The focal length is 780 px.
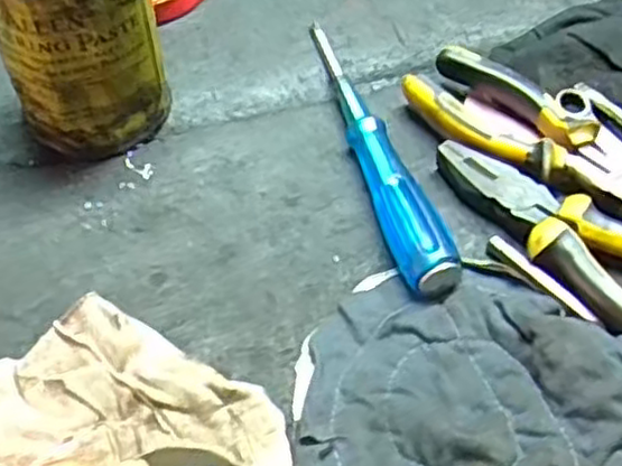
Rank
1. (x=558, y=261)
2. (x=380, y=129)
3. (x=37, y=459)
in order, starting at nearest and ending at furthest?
(x=37, y=459) → (x=558, y=261) → (x=380, y=129)

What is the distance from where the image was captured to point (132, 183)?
40.7cm

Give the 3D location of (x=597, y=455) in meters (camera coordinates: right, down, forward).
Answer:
(0.115, 0.089, 0.312)

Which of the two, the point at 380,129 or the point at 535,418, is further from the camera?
the point at 380,129

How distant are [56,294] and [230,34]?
0.19 m

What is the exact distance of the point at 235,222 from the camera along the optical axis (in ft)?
1.30

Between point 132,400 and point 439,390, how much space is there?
0.13 m

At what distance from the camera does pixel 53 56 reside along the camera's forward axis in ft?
1.18

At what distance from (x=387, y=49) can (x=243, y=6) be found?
0.321 feet

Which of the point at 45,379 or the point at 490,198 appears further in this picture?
the point at 490,198

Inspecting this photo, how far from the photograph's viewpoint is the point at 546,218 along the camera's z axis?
1.195 ft

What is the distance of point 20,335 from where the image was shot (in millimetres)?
362

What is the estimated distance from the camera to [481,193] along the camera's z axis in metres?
0.38

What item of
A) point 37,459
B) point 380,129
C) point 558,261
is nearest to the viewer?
point 37,459

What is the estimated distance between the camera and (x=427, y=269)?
350 millimetres

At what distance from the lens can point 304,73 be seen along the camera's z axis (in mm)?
457

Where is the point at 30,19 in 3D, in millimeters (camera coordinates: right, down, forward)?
(-120, -92, 341)

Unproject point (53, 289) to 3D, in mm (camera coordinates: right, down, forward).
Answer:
(-117, 25, 374)

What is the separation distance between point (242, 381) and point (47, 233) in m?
0.13

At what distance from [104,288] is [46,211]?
55mm

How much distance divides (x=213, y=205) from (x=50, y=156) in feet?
0.30

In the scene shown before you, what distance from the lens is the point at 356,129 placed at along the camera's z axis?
0.41m
